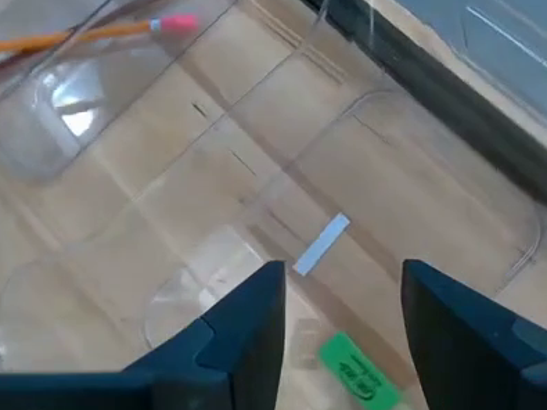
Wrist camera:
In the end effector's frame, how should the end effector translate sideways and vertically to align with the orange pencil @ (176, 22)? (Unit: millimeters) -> Left 107 mm, then up 64 mm.
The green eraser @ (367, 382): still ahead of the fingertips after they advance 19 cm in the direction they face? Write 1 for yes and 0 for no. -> 0
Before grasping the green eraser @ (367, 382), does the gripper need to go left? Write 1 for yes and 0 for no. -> 0
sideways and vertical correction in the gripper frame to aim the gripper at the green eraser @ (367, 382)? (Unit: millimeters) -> Right 24 mm, then down 128 mm.
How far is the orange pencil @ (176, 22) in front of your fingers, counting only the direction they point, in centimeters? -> About 25.9 cm.
